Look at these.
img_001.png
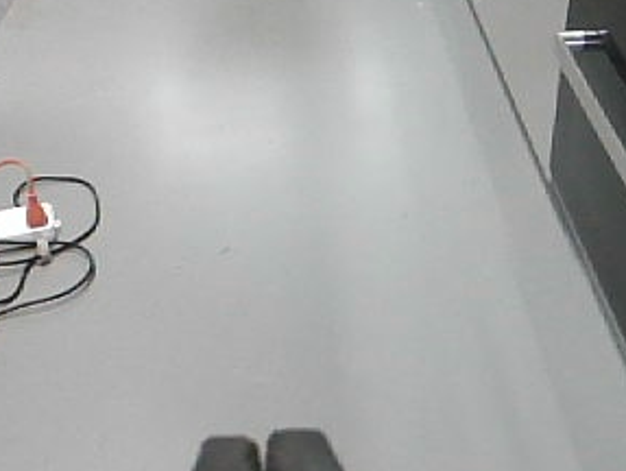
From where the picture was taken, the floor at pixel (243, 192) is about 190 cm away.
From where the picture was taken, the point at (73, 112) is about 217 cm away.
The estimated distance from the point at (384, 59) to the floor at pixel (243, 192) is 61 cm.
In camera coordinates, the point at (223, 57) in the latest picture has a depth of 237 cm.
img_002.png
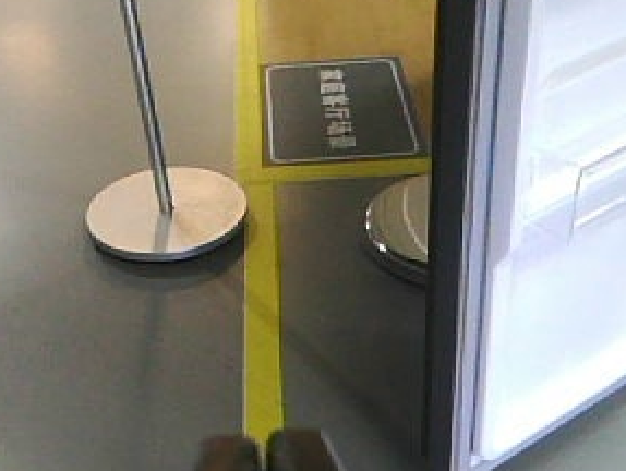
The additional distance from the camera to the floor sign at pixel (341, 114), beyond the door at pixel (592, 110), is 108 cm.
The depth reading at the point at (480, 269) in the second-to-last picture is 169 cm.
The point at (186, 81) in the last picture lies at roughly 230 cm from the camera.
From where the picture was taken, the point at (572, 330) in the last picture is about 123 cm away.
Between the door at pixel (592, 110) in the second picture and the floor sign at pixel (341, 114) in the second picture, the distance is 110 cm.
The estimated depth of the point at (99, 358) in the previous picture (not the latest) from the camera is 152 cm.
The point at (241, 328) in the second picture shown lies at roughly 158 cm from the camera.
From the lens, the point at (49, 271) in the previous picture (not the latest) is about 170 cm away.
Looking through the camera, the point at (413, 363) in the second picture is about 149 cm away.
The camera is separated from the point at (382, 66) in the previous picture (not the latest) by 231 cm.
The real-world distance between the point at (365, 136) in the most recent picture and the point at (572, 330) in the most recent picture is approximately 90 cm.
